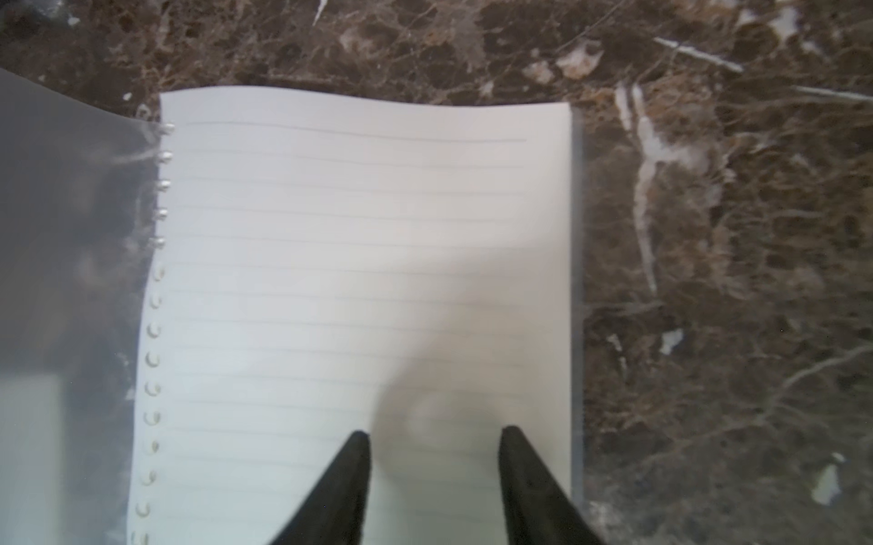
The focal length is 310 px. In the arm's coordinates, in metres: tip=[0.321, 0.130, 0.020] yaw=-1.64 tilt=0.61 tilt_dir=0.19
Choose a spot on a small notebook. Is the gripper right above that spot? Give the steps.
Small notebook: pixel (359, 286)
Where the gripper would land: (438, 438)
Offset right in the image ≈ -0.027 m
Offset up in the image ≈ 0.046 m
Image right, in the arm's axes = (cos(yaw), sin(yaw)) = (cos(-1.64), sin(-1.64)) = (-0.069, -0.998)
Image up, in the arm's axes = (-sin(yaw), cos(yaw)) = (0.998, -0.069)
Move = offset right · image right + offset up · image up = -0.027 · (-0.069, -0.998) + 0.046 · (0.998, -0.069) = (0.048, 0.024) m
Target = tip + move = (0.321, 0.130) + (0.048, 0.024) = (0.369, 0.154) m
Distance to move = √(0.048² + 0.024²) = 0.054 m
Lined up (within 0.02 m)? 0.054 ≥ 0.02, so no
